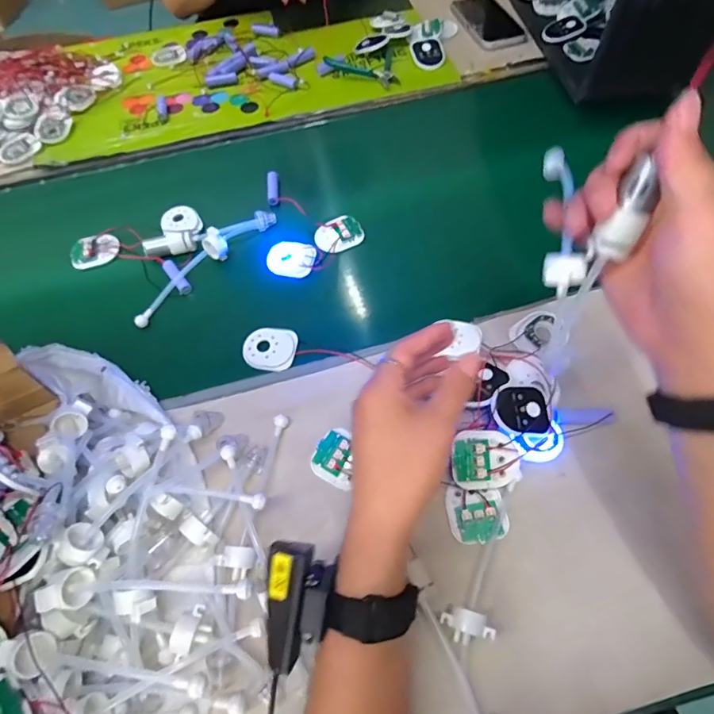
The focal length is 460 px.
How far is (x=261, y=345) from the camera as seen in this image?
19.49 inches

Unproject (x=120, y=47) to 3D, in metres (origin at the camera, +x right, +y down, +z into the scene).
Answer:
(-0.424, -0.555, 0.819)

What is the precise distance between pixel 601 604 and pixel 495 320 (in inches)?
10.50

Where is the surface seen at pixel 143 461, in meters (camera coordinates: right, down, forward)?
(-0.178, 0.087, 0.381)

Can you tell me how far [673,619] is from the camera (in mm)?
350

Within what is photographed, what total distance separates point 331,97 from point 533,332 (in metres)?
0.503

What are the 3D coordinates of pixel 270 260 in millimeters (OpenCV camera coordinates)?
(-106, -117, 555)

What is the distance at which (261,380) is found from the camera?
0.475m

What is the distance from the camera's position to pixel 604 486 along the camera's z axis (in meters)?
0.406

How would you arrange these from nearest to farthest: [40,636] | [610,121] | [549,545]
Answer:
1. [40,636]
2. [549,545]
3. [610,121]

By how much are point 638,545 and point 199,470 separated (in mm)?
385

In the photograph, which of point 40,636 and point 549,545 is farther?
point 549,545

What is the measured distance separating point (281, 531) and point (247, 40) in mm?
826

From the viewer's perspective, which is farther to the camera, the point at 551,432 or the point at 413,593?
the point at 551,432

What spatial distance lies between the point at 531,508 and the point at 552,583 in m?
0.059

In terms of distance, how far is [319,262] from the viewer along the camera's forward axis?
0.543 m

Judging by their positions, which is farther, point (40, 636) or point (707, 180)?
point (40, 636)

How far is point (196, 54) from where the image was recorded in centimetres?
77.9

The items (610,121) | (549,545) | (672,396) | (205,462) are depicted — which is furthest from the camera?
(610,121)

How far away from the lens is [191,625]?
1.124 ft

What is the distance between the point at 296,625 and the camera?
0.886ft

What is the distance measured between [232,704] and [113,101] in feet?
2.771

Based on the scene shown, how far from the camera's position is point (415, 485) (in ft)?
0.935
